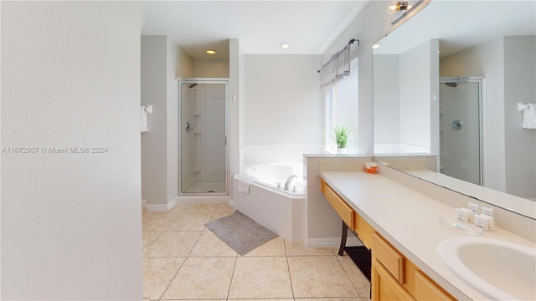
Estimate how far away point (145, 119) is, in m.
2.965
